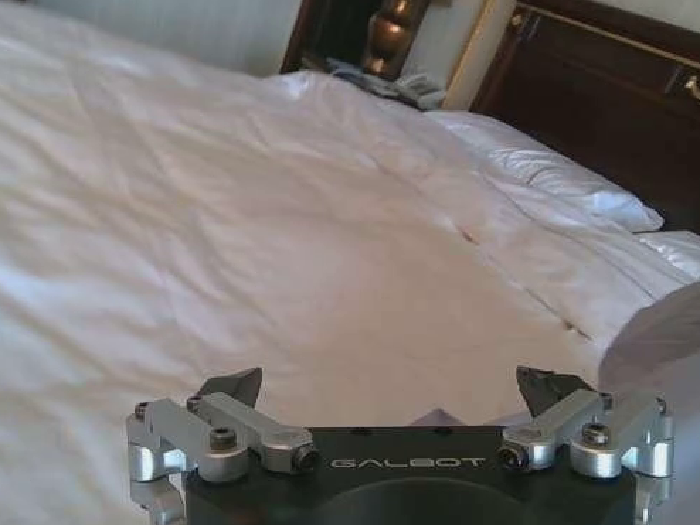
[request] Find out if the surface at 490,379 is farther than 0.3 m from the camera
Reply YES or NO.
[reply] YES
